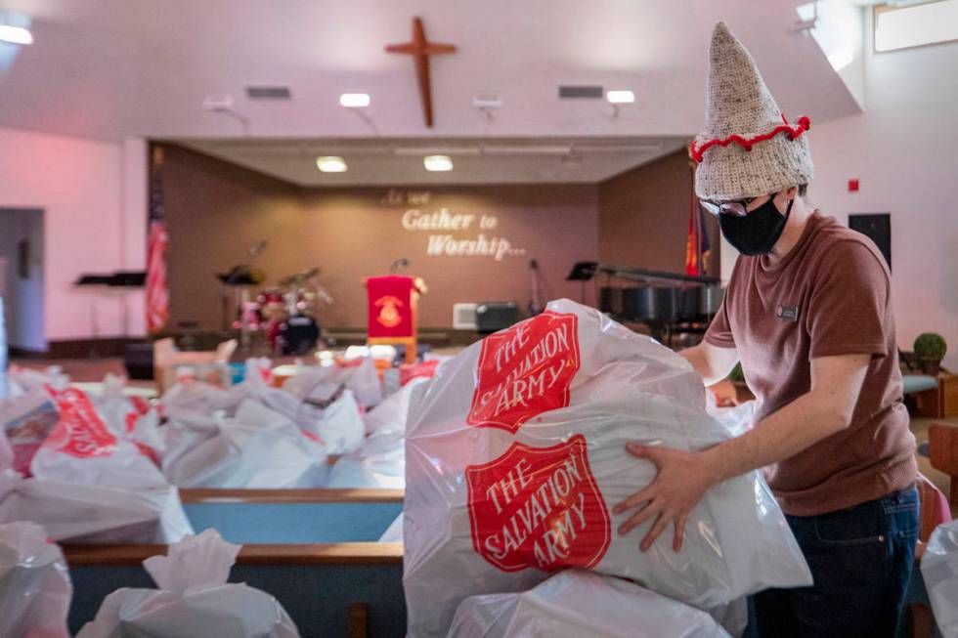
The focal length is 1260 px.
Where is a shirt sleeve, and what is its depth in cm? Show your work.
Position in the image: (849, 304)
Edges: (844, 354), (855, 241)
Span in pixels = √((855 − 844)² + (354 − 241)²) = 114 px
Real span ≈ 21.4 cm
Distance = focal length × real span / span in pixels = 1260 × 21.4 / 114 = 236.5 cm
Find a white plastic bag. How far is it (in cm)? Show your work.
Position in the image: (243, 450)
Edges: (167, 446), (326, 456)
Span in pixels = √((326 − 167)² + (456 − 446)²) = 159 px
Real span ≈ 52.5 cm
Distance = focal length × real span / span in pixels = 1260 × 52.5 / 159 = 416.0 cm
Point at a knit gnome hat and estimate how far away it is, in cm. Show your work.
Position in the image: (744, 130)
Edges: (718, 22), (760, 194)
Span in pixels = √((760 − 718)² + (194 − 22)²) = 177 px
Real span ≈ 34.3 cm
Distance = focal length × real span / span in pixels = 1260 × 34.3 / 177 = 244.2 cm
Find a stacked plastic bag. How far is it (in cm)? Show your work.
Position in the image: (582, 613)
Edges: (457, 611), (724, 630)
Span in pixels = √((724 − 457)² + (630 − 611)²) = 268 px
Real span ≈ 47.7 cm
Distance = focal length × real span / span in pixels = 1260 × 47.7 / 268 = 224.3 cm
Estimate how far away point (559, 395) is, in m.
2.403
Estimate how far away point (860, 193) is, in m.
3.475
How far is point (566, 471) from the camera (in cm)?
232.3
